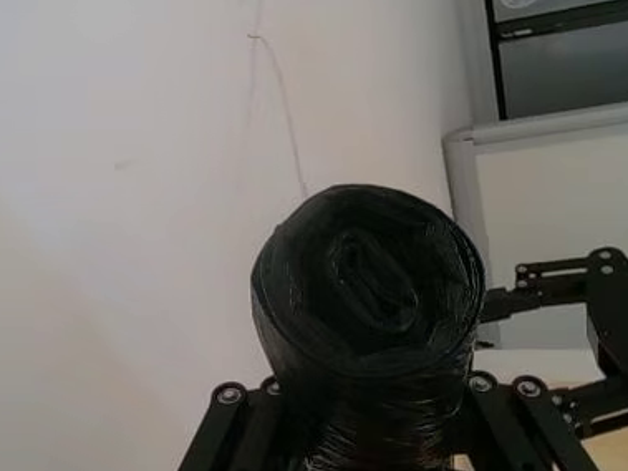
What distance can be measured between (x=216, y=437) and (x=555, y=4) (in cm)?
116.5

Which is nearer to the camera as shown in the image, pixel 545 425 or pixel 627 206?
pixel 545 425

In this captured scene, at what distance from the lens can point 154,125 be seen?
10.85 inches

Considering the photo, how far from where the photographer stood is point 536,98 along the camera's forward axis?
1199 mm

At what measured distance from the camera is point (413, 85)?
0.740 metres

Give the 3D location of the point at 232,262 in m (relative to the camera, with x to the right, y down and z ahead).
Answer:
(-0.040, 0.014, 0.331)

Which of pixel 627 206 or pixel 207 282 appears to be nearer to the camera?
pixel 207 282

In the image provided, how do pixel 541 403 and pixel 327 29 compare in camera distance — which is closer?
pixel 541 403

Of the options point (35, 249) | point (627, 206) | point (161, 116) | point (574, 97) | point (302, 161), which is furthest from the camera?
point (574, 97)

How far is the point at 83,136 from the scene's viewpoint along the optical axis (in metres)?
0.237

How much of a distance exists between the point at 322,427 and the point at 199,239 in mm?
181

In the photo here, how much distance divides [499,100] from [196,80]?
0.997 meters

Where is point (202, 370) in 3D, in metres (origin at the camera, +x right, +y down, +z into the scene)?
(-0.050, 0.062, 0.301)

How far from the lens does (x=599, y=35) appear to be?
112.6 centimetres

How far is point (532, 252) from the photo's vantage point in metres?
0.883

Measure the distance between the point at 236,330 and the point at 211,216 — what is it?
0.060 metres

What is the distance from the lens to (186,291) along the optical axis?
0.292 meters

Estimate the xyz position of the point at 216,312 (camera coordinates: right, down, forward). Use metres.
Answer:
(-0.046, 0.037, 0.314)

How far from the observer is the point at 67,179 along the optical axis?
228mm

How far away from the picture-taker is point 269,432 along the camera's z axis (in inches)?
5.62

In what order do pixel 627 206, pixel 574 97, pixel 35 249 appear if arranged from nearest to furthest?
pixel 35 249, pixel 627 206, pixel 574 97

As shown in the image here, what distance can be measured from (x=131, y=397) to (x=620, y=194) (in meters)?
0.749

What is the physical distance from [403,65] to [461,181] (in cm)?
24.0
